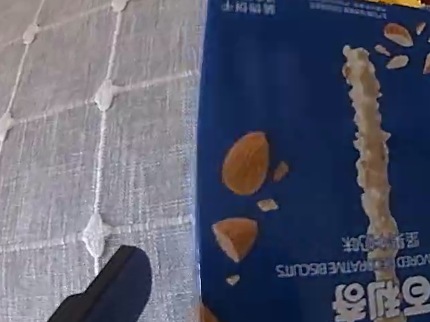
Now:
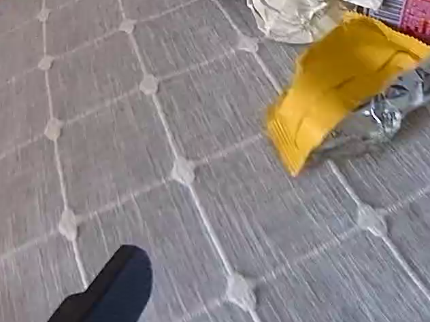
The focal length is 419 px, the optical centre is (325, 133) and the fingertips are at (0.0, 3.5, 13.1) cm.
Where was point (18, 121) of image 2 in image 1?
[13, 23]
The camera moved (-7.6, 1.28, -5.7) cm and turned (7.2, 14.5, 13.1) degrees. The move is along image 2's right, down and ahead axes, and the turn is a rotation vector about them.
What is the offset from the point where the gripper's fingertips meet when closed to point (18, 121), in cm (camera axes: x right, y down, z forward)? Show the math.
Match in image 1: (13, 23)
Lens distortion: too large to triangulate
Depth ~ 22.4 cm
Right of the camera ~ -20.5 cm
Down from the camera ~ -0.8 cm
Offset = (right, down, depth) - fingertips = (-20.5, -0.8, 22.4) - (0.0, 3.5, 13.1) = (-20.5, -4.3, 9.3) cm
Between the fingers? no
